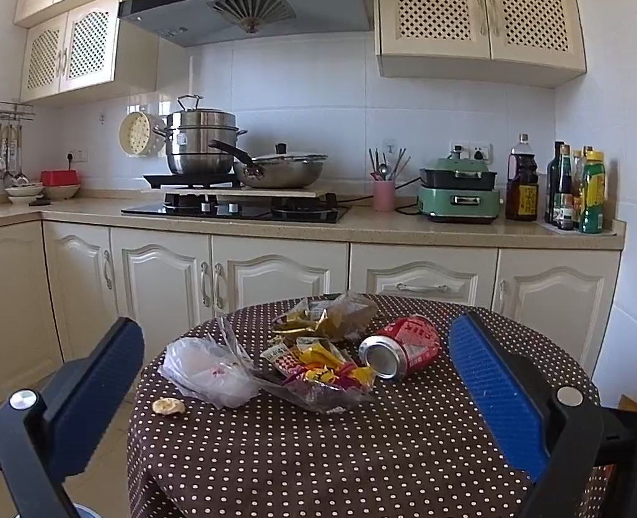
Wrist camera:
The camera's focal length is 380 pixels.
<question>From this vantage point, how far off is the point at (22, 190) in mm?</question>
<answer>In this image, the depth of the point at (22, 190) is roughly 1404 mm.</answer>
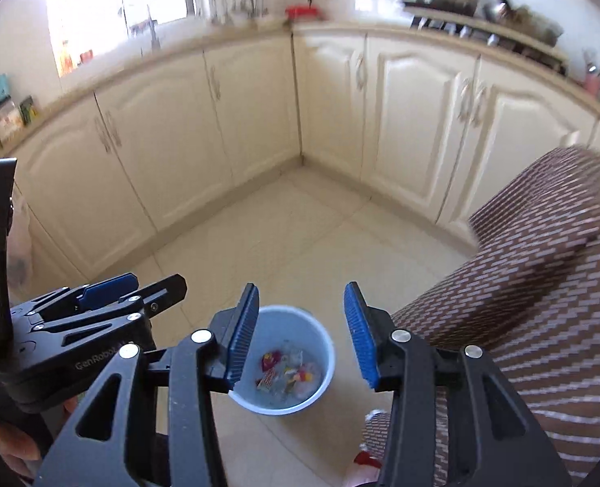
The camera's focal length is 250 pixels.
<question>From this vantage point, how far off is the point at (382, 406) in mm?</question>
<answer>In this image, the depth of the point at (382, 406) is roughly 582 mm.</answer>
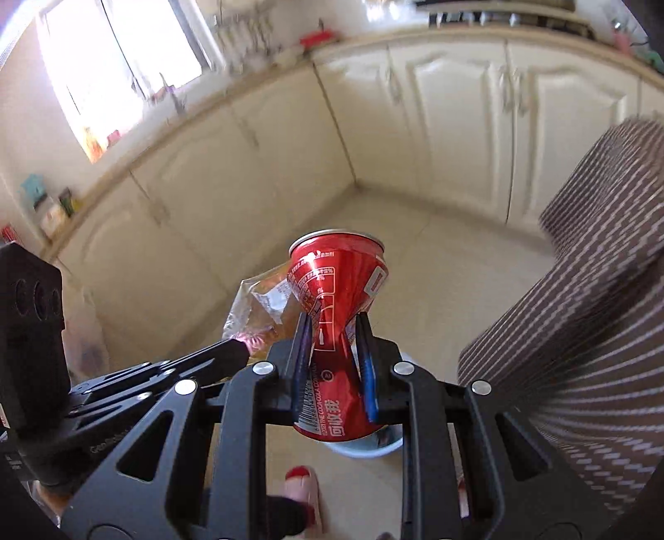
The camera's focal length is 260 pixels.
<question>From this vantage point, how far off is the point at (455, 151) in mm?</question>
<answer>In this image, the depth of the point at (455, 151) is roughly 749 mm.</answer>
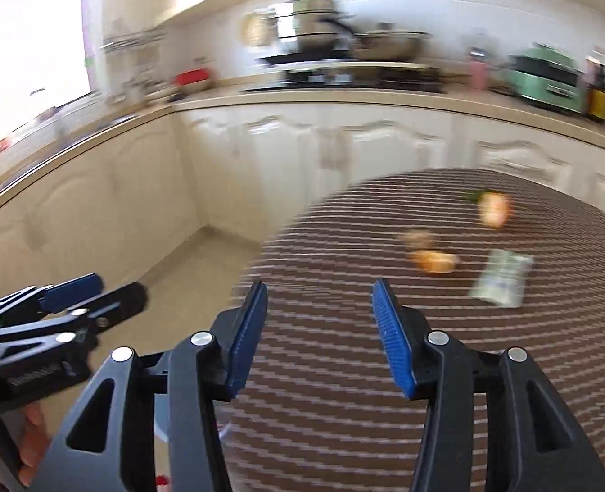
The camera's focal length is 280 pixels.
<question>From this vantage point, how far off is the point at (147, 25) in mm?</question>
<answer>In this image, the depth of the point at (147, 25) is roughly 1148 mm.</answer>
